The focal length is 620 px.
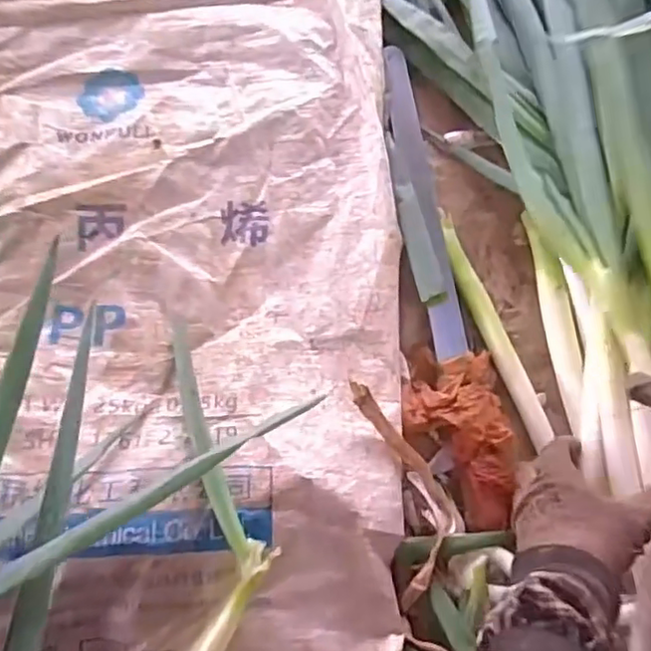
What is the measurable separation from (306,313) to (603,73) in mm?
321

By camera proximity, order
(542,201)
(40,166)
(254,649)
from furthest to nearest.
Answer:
(40,166) > (542,201) > (254,649)

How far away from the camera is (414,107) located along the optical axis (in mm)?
614

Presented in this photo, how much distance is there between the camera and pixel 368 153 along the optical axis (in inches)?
23.35

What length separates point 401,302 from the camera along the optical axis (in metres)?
0.572

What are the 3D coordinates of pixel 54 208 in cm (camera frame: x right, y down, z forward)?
(-24.7, -10.7, 56.9)

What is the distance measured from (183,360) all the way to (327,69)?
32.5 cm

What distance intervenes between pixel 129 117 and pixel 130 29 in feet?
0.335

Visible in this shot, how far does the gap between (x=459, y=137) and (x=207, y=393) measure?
34.4cm

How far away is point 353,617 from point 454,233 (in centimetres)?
34.3

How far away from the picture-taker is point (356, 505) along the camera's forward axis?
1.590 ft

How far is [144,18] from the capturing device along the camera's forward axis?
0.638 metres

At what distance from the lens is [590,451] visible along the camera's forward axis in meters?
0.491

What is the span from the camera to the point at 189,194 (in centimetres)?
59.3

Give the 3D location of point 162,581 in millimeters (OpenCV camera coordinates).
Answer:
(-123, 193, 471)

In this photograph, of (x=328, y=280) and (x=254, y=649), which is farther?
(x=328, y=280)

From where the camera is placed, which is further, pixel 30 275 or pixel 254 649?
pixel 30 275

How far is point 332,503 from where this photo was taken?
486 millimetres

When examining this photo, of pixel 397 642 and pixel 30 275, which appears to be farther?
pixel 30 275

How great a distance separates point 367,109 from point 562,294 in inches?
9.86

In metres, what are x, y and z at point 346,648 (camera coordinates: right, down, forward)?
(0.017, 0.249, 0.481)

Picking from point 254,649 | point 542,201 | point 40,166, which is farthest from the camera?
point 40,166

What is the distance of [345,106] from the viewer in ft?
2.008
